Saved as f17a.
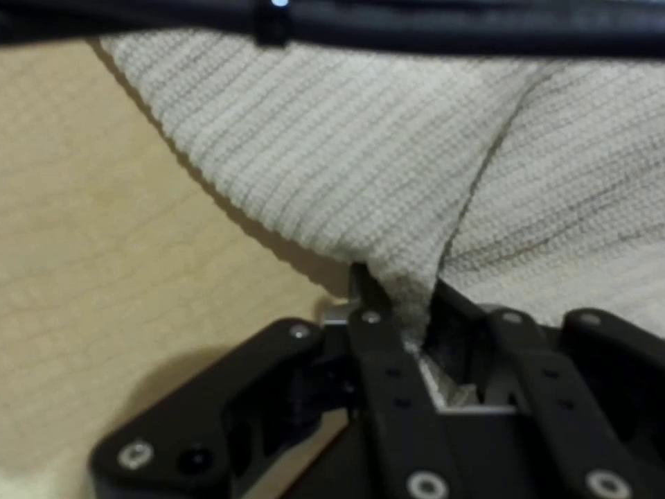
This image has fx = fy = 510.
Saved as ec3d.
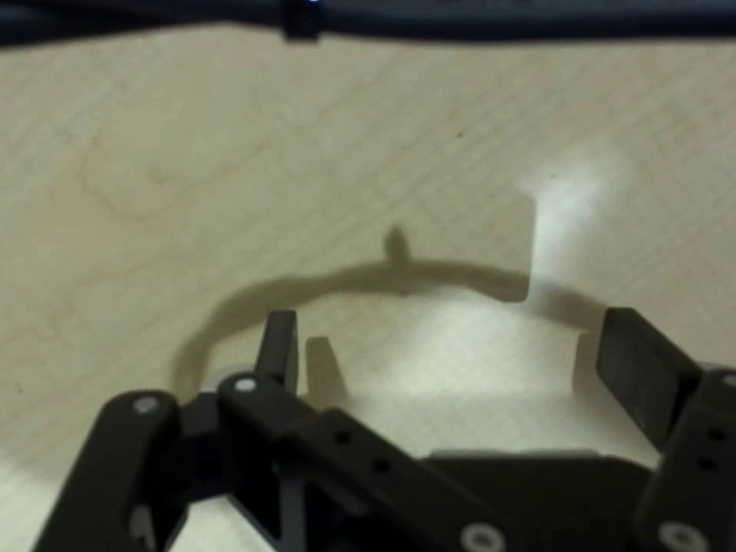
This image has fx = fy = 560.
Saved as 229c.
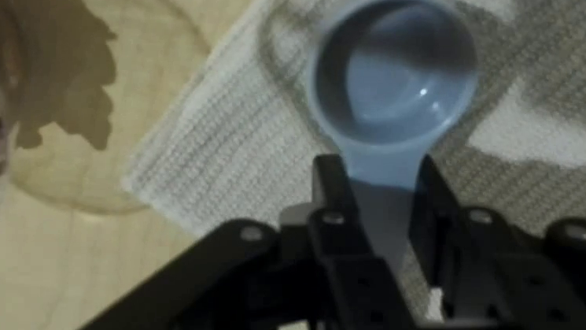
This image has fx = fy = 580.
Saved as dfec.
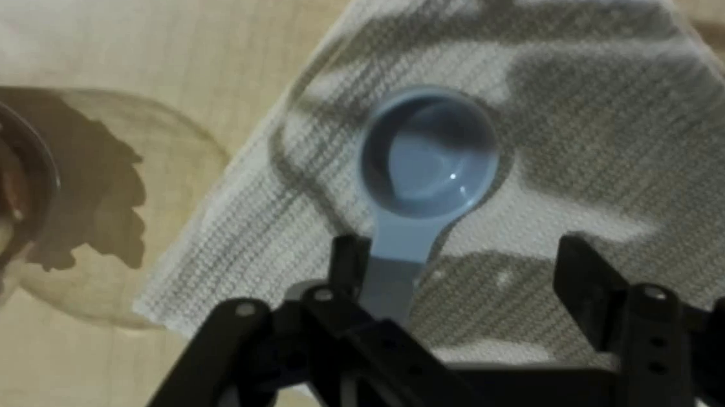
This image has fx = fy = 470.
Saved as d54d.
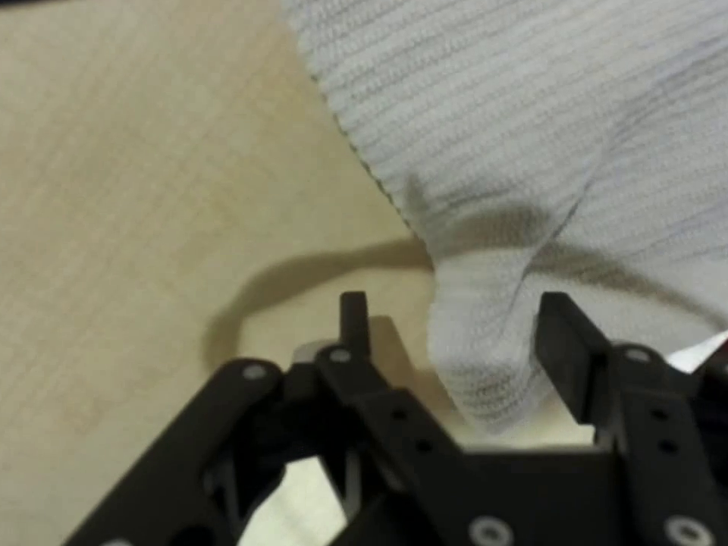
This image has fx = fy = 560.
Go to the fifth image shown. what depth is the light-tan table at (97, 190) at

17.5 cm

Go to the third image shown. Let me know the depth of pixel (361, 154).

15.7 cm

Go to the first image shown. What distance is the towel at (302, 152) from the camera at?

15.3 cm

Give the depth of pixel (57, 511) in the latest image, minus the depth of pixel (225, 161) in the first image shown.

5.5 cm

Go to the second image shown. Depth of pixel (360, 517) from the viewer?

8.0 cm

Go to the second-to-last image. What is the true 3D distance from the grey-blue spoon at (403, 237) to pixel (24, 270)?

13.6 cm

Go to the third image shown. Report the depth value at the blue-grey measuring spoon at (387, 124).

16.0 cm

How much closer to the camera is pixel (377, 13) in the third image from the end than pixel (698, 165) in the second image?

3.2 cm

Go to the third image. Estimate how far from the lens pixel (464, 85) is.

15.5 cm

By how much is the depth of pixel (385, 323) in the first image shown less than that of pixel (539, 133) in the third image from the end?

6.3 cm

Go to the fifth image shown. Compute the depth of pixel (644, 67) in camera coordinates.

17.7 cm

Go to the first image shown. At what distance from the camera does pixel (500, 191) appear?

16.2 cm

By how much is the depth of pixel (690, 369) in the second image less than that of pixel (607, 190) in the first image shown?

3.3 cm

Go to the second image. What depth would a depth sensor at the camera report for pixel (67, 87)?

16.7 cm

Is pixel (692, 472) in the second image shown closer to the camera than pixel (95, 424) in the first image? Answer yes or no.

yes

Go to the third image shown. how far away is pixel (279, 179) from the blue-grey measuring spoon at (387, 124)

4.6 cm

